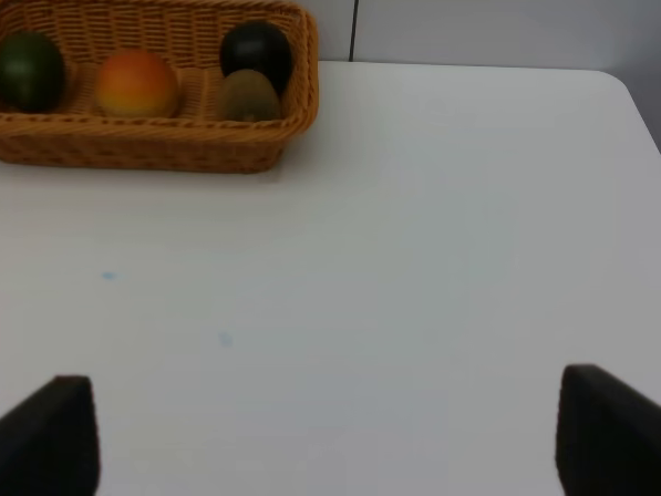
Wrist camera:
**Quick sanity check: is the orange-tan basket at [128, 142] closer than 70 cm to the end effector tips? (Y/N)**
Y

